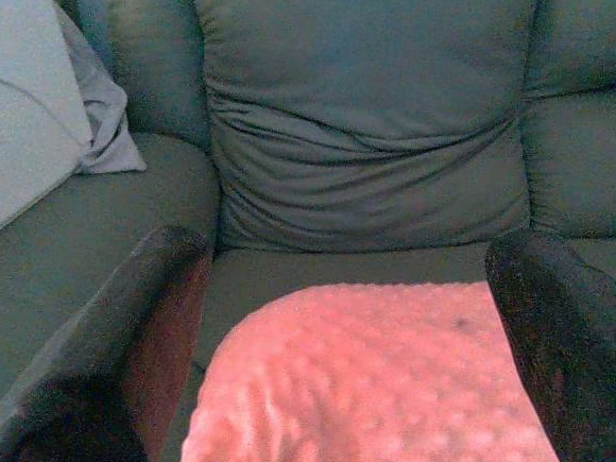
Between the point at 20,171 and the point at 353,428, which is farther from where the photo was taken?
the point at 20,171

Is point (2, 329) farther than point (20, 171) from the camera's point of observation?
No

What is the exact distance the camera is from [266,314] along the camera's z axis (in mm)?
351

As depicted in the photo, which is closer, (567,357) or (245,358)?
(567,357)

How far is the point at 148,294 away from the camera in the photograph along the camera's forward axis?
7.1cm

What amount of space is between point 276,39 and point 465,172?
336 mm

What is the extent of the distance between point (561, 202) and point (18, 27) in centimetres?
74.1

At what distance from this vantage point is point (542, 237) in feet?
0.287

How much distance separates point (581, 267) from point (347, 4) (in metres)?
0.577

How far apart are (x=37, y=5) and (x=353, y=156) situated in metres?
0.406

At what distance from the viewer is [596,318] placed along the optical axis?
0.208ft

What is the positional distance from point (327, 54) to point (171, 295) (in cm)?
56.7

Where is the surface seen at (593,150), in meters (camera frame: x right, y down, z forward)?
(0.446, -0.127, 0.656)

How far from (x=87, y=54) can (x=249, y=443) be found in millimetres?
609

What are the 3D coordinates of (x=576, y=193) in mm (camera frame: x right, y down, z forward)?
(419, -58, 657)

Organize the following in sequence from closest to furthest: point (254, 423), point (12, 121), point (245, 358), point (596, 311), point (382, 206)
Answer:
point (596, 311)
point (254, 423)
point (245, 358)
point (12, 121)
point (382, 206)

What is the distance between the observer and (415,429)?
0.262 metres

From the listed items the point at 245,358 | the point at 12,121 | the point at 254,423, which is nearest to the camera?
the point at 254,423

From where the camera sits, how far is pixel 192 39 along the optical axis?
65.9 cm

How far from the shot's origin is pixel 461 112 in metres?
0.626

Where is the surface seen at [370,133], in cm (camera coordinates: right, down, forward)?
(8.8, -13.9, 61.1)

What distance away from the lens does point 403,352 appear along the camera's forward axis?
308 mm

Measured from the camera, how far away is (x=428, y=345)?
1.029ft
